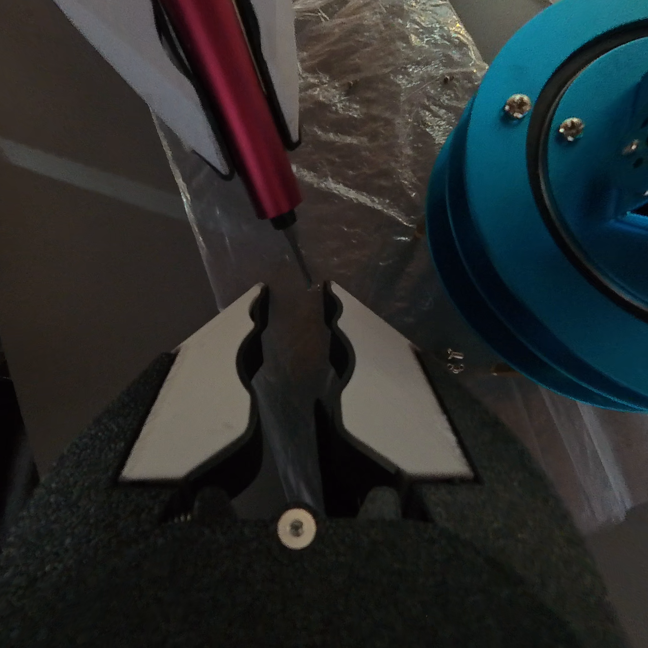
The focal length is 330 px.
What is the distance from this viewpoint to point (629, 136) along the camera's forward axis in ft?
0.261

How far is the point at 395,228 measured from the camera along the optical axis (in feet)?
0.532

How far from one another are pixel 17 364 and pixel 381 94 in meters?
0.225

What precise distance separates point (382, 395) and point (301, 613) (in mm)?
47

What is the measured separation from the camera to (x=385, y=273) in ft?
0.520

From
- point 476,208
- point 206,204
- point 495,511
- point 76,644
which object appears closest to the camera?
point 76,644

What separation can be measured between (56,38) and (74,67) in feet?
0.079

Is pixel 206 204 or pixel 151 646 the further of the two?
pixel 206 204

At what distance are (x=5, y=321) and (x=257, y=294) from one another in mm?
132

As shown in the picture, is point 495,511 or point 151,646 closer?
point 151,646

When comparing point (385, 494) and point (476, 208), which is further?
point (476, 208)

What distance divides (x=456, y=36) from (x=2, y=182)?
0.253 m

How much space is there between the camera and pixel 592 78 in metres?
0.090

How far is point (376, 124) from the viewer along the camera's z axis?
170mm

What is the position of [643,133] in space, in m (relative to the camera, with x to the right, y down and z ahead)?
(0.068, -0.041, 0.075)

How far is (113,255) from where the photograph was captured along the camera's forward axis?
15.4cm

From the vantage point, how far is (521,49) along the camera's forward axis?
0.092 meters

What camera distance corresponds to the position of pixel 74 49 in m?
0.172

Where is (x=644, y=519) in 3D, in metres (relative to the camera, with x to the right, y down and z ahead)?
(0.130, 0.080, 0.146)

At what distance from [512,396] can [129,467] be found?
0.150 meters

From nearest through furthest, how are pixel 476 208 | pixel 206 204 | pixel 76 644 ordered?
pixel 76 644, pixel 476 208, pixel 206 204

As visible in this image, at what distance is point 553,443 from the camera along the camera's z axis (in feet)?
0.488

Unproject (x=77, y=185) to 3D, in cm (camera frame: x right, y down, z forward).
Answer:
(-12.8, -7.2, 15.9)
